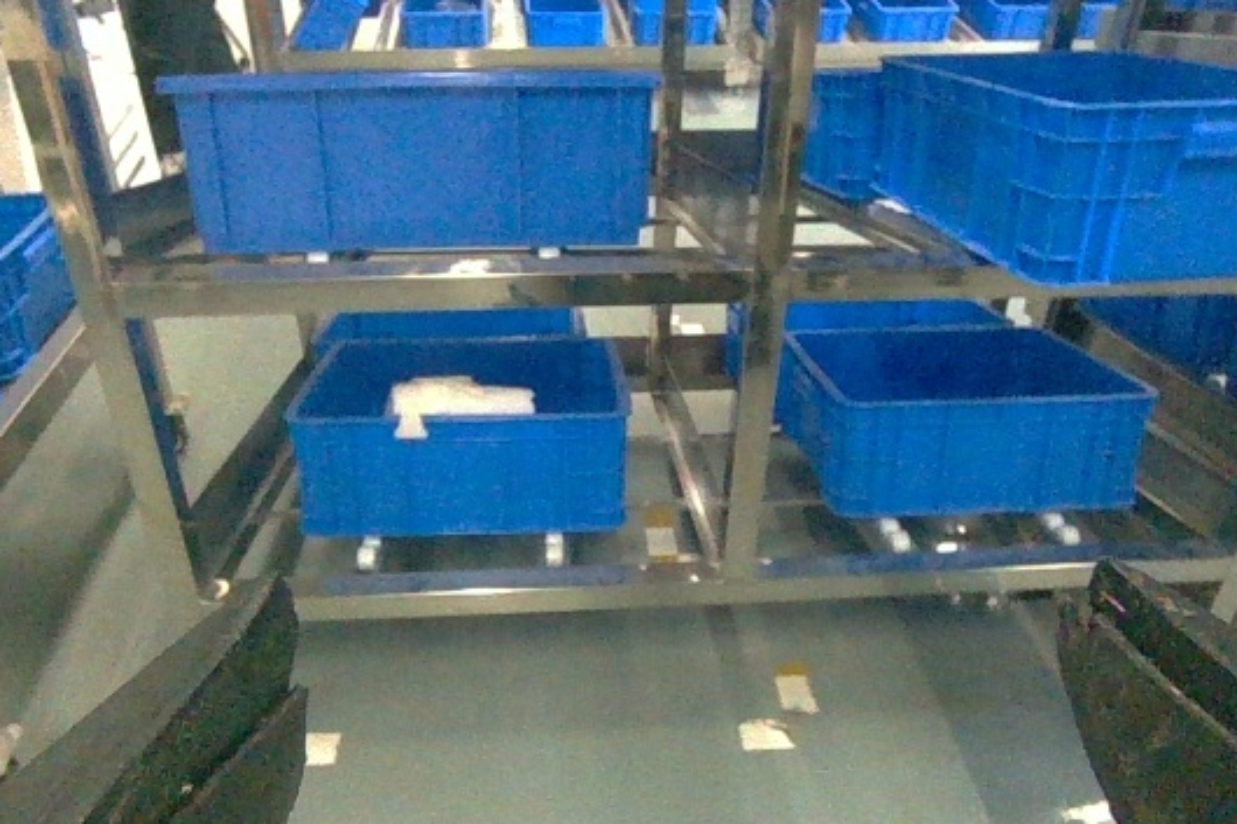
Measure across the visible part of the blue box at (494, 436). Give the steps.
Real size ≈ 40.9 cm
Edge pixels: (293, 440), (624, 435)
Size in pixels = √((624 − 293)² + (440 − 435)²) = 331 px
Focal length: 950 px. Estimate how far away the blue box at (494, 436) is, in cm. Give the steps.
Distance from the camera = focal length × real size / size in pixels = 950 × 40.9 / 331 = 117.4 cm
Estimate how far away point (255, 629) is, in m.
0.091
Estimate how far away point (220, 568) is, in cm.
119.0
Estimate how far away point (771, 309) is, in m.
0.957
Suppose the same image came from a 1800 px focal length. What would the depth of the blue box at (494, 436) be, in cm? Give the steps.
Distance from the camera = focal length × real size / size in pixels = 1800 × 40.9 / 331 = 222.4 cm
